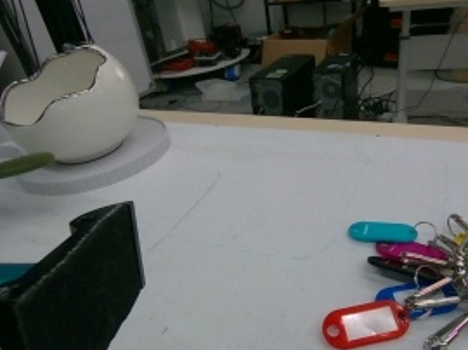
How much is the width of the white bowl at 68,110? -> 0.123 m.
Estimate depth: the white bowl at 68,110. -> 0.340 m.
